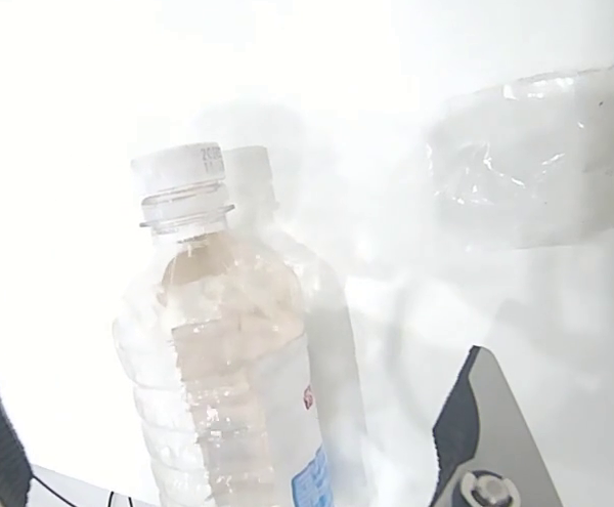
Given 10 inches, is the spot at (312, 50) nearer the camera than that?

yep

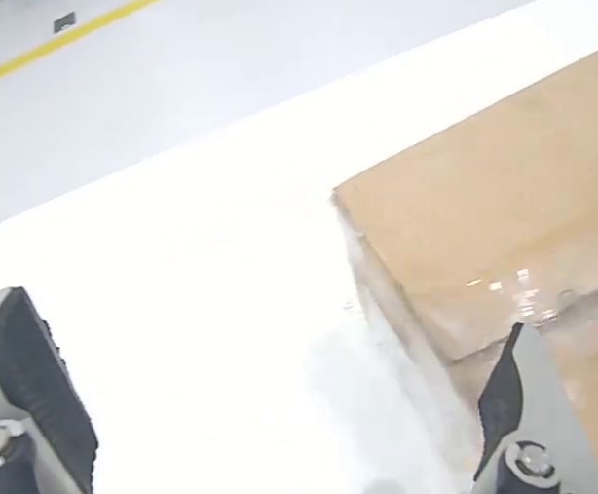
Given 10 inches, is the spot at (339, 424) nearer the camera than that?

nope

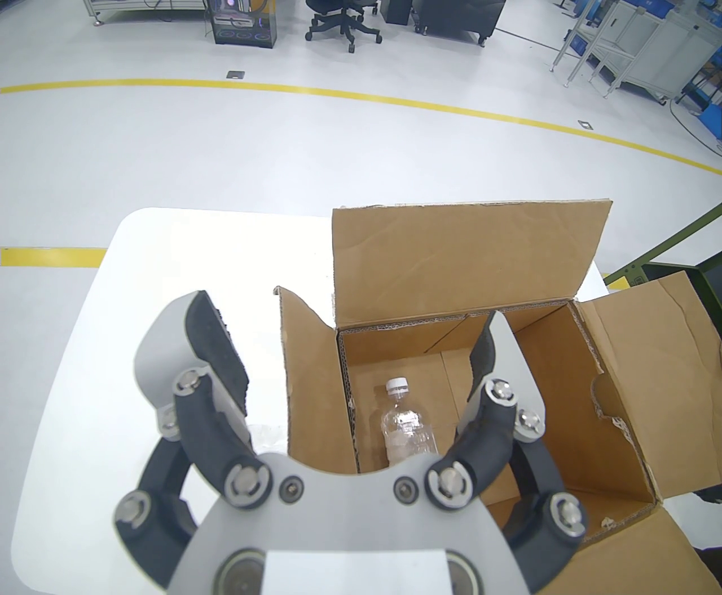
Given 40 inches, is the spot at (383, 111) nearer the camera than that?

nope

